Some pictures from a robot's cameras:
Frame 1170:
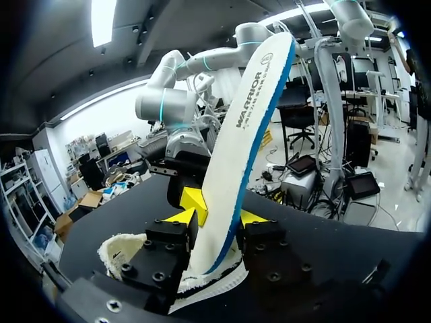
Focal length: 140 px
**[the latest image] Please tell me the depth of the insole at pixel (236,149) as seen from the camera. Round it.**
Somewhere near 10 cm.

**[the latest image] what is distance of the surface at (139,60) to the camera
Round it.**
About 285 cm.

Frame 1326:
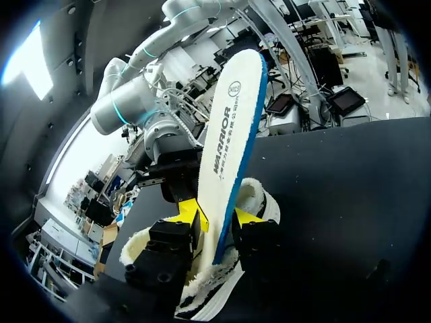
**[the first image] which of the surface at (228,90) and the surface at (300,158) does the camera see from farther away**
The surface at (228,90) is further away.

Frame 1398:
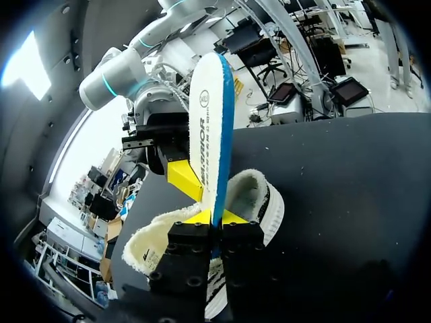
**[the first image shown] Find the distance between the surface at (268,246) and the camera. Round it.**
7 cm from the camera.

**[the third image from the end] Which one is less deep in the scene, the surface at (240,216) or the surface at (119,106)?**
The surface at (240,216), I think.

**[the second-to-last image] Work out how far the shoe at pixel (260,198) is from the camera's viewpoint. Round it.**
I'd estimate 14 cm.

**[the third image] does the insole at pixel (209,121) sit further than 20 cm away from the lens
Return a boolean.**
False

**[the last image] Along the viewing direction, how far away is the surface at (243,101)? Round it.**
Maybe 210 cm.

